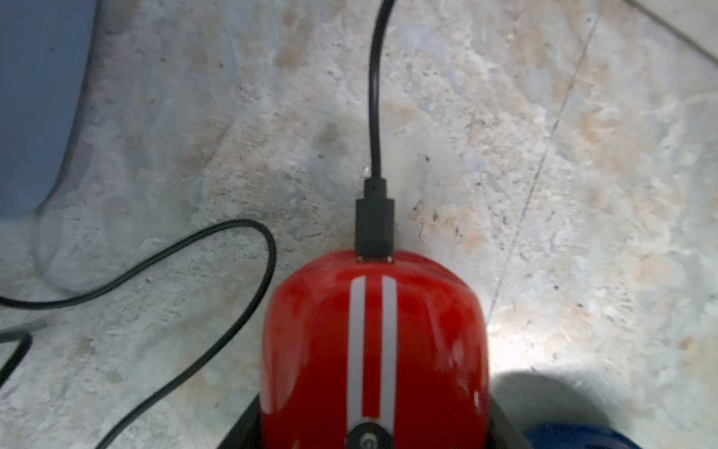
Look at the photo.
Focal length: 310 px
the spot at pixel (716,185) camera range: 9.4 cm
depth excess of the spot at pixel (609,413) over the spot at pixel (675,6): 2.2 cm
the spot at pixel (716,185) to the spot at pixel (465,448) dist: 11.5 cm
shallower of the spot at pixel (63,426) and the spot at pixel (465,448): the spot at pixel (465,448)
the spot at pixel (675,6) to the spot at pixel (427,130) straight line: 7.5 cm
